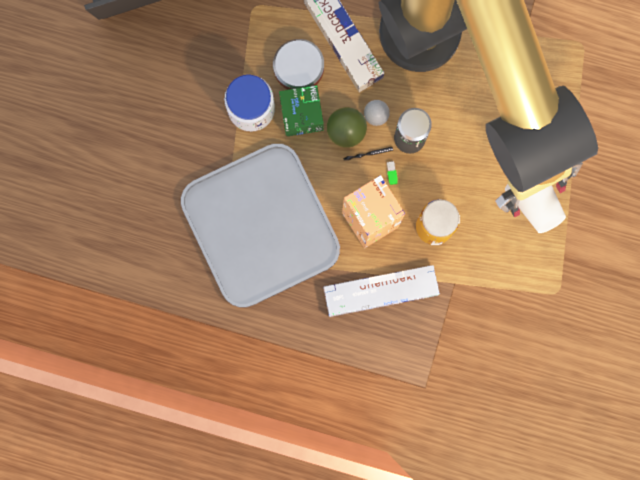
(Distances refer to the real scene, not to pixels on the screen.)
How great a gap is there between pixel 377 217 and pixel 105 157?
19.80 inches

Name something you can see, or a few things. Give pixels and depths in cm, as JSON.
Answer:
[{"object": "can", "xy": [412, 130], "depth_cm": 221.0}]

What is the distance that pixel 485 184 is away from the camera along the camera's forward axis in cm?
233.7

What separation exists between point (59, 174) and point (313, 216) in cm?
43.0

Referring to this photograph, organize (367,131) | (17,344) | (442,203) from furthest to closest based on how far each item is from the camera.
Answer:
(17,344), (367,131), (442,203)

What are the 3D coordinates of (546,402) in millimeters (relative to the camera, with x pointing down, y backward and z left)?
(353, -3046, -492)

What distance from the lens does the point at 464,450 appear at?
3036mm

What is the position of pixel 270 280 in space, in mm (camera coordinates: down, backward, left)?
(67, -2318, 82)

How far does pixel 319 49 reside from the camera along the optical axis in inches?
91.67

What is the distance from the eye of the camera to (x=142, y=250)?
232.7cm

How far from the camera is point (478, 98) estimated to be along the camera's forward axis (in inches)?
92.58

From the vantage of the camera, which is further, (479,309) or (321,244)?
(479,309)

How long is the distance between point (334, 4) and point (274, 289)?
1.586ft

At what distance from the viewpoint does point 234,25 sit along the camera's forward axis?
2.365 meters

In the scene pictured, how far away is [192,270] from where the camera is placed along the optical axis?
91.46 inches

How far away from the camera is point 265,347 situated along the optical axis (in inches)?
120.44

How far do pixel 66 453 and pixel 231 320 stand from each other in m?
0.890

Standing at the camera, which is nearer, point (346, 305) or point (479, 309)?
point (346, 305)
